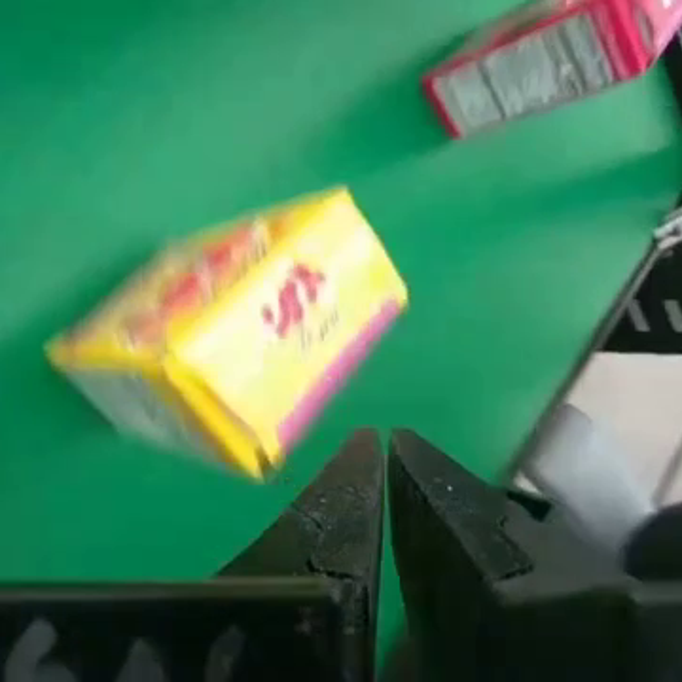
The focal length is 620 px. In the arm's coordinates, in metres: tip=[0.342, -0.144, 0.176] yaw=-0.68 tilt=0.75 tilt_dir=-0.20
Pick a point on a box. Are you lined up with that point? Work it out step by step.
Box: at (220, 347)
Where the gripper would land, going straight down: (238, 422)
Gap right in the image ≈ -0.004 m
Gap up in the image ≈ 0.018 m
Image right, in the arm's axes = (cos(yaw), sin(yaw)) = (cos(-0.68), sin(-0.68)) = (0.778, -0.629)
Image up, in the arm's axes = (-sin(yaw), cos(yaw)) = (0.629, 0.778)
Move = gap right × image right + gap up × image up = -0.004 × (0.778, -0.629) + 0.018 × (0.629, 0.778) = (0.008, 0.017) m
New position = tip + move = (0.342, -0.144) + (0.008, 0.017) = (0.350, -0.127) m
Distance to move = √(0.008² + 0.017²) = 0.019 m
Lined up (within 0.02 m)? 0.019 < 0.02, so yes
